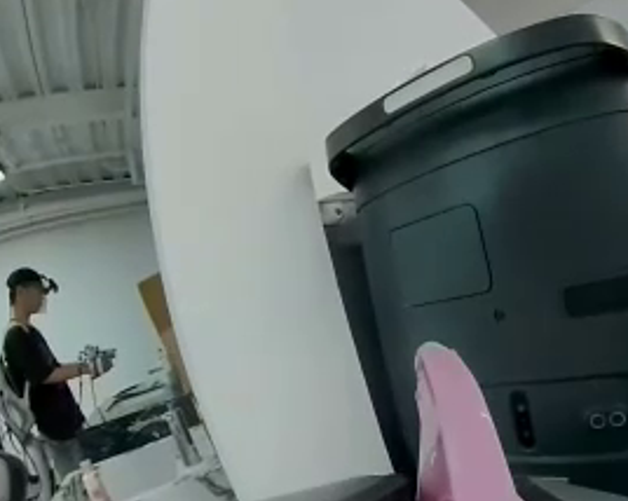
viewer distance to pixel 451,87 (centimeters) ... 38
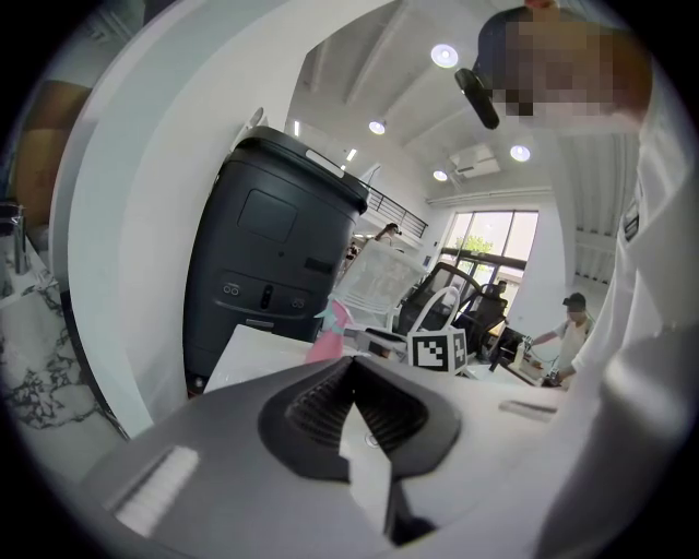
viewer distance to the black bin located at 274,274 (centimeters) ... 50
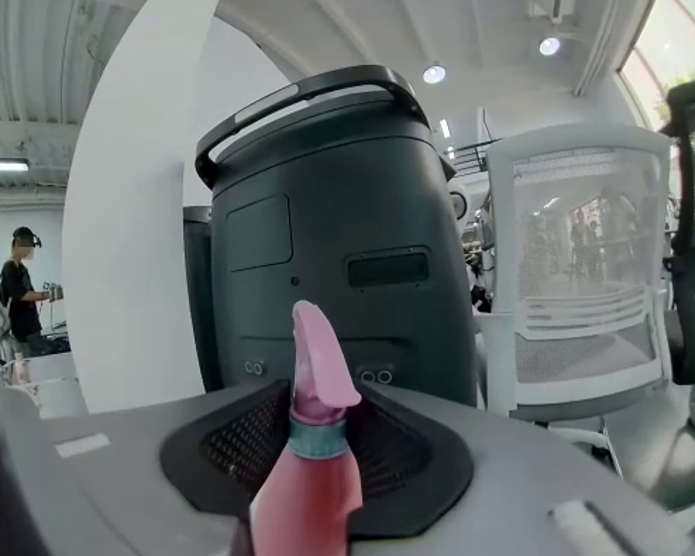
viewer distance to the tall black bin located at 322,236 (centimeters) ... 32
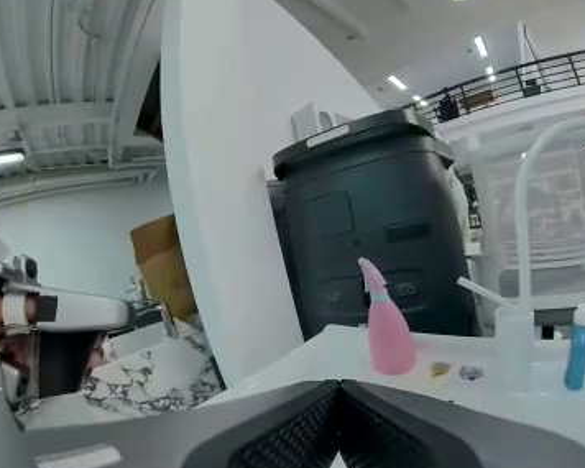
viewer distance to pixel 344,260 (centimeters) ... 71
